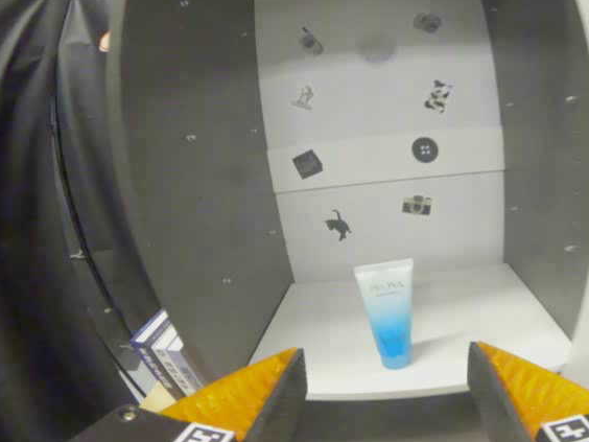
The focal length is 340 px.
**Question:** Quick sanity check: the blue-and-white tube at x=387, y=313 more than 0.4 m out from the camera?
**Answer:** No.

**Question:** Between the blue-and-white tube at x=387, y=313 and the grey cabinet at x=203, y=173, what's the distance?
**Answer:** 0.231 m.

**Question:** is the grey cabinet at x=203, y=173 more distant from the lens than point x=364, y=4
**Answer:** No.

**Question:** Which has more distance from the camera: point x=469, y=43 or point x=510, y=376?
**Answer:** Point x=469, y=43.

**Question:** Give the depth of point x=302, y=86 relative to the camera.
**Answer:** 0.483 m.

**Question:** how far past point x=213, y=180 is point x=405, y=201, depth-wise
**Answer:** 0.128 m.

